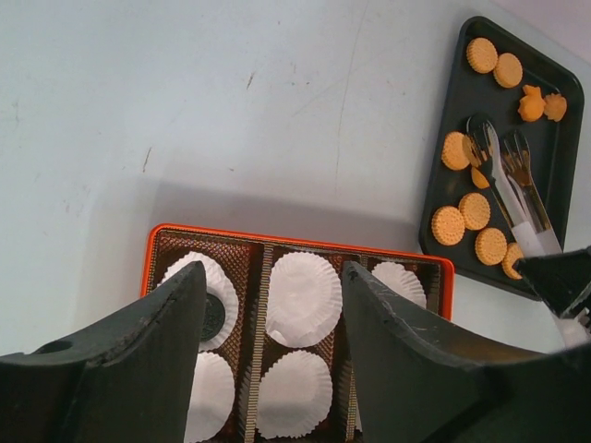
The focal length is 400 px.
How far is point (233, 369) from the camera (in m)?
0.385
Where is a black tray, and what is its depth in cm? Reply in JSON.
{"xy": [475, 92], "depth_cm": 53.7}
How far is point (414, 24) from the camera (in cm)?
50.9
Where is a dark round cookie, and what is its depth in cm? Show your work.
Location: (213, 327)
Edges: (211, 338), (216, 297)
Size in pixels = sqrt((216 - 211)^2 + (338 - 297)^2) = 41 px
Physical size: about 3.9 cm
Depth = focal length * physical size / size in pixels = 400 * 3.9 / 41 = 38.0 cm
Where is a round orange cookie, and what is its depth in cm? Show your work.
Location: (447, 225)
Edges: (447, 206), (447, 245)
Size in pixels = 245 - 206 = 39 px
Physical size: about 4.8 cm
Depth = focal length * physical size / size in pixels = 400 * 4.8 / 39 = 49.2 cm
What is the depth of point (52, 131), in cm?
35.5
